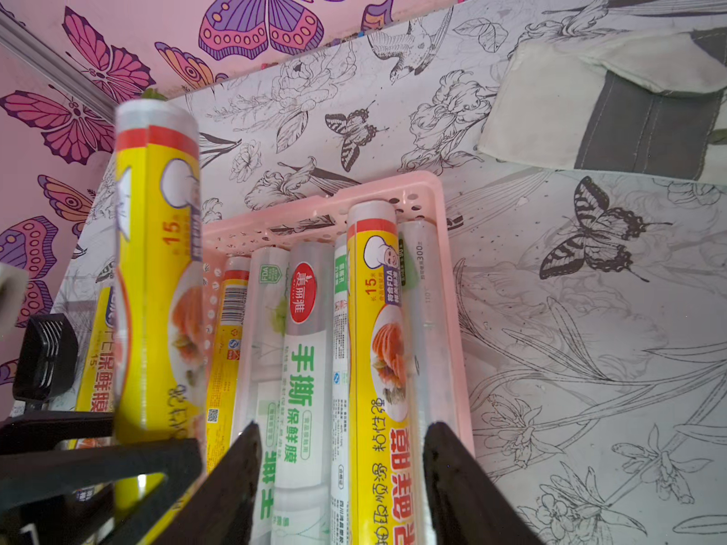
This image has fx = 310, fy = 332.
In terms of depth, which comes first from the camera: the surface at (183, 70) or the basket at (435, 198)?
the basket at (435, 198)
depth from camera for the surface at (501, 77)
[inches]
13.1 inches
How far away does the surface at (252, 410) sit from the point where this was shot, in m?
0.252 meters
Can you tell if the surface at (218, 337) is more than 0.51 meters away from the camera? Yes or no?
no
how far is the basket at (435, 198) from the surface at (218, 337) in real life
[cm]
23.6 centimeters
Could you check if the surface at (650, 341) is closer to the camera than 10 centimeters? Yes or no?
no
